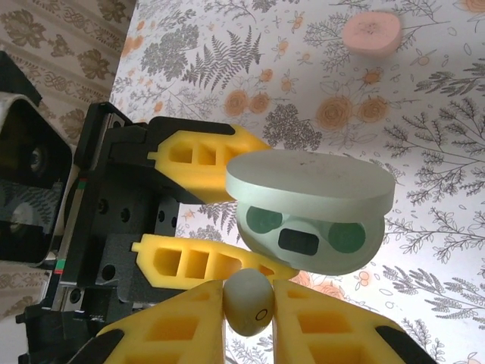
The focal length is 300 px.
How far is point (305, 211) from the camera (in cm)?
9.0
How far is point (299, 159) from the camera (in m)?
0.112
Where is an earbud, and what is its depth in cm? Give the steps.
Position in the image: (248, 301)
Edge pixels: (248, 268), (248, 336)
Apparent size = 336 − 268 = 68 px
Actual size ≈ 1.8 cm
Depth = focal length × actual size ÷ apparent size = 300 × 1.8 ÷ 68 = 7.9 cm
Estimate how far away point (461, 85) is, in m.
0.269
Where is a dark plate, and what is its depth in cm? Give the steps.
Position in the image: (301, 240)
Edge pixels: (278, 237), (317, 246)
Apparent size = √((317 − 278)² + (246 − 237)²) = 40 px
Actual size ≈ 1.5 cm
Depth = focal length × actual size ÷ apparent size = 300 × 1.5 ÷ 40 = 11.2 cm
